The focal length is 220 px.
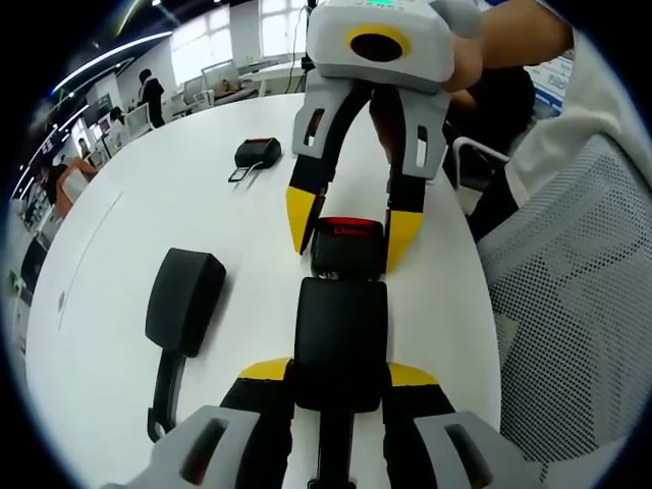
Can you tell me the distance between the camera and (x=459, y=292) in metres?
0.151

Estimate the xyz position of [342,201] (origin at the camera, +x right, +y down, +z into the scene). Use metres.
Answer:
(0.007, -0.055, 0.202)

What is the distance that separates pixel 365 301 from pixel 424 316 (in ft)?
0.198

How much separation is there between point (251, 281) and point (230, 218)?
77 millimetres

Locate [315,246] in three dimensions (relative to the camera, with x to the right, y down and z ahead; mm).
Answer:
(-13, -8, 143)

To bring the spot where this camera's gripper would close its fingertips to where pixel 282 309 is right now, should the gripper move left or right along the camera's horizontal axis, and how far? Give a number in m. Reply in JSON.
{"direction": "left", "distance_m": 0.040}

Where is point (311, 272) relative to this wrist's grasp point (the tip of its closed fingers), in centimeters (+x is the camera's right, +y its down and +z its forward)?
(-2.1, -4.8, 4.3)

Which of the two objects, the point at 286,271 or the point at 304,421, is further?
the point at 286,271

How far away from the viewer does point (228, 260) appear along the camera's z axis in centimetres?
16.3

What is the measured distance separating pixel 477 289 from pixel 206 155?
393 mm

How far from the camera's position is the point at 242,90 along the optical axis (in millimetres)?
2017

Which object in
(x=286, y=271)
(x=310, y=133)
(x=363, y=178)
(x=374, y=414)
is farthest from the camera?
(x=363, y=178)

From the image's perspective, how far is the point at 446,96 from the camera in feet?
0.315

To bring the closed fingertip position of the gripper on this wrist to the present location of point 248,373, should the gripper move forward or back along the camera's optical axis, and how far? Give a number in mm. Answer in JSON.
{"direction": "back", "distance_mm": 31}

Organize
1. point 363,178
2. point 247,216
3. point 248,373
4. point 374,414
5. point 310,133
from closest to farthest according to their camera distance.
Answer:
point 248,373 → point 374,414 → point 310,133 → point 247,216 → point 363,178

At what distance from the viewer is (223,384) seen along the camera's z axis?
11.0cm

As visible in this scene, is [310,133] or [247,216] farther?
[247,216]

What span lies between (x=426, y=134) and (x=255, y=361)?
0.181 meters

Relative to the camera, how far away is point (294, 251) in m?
0.169

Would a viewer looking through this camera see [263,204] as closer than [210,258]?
No

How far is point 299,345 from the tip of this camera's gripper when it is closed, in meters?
0.030

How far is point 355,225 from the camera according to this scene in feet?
0.476

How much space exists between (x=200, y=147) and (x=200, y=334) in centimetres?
33.6

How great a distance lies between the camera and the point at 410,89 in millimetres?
98

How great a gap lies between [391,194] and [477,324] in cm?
11.9

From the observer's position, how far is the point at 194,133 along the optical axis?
34.1 centimetres

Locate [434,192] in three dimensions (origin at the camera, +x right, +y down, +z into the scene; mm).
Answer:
(113, -76, 219)
